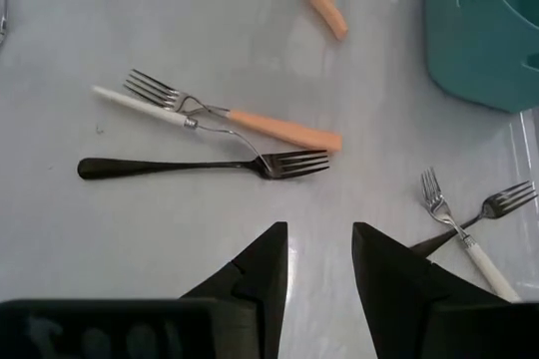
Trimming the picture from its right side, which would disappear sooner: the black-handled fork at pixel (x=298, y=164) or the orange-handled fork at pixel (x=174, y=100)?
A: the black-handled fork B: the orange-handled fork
A

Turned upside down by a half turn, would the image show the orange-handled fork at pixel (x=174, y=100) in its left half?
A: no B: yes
A

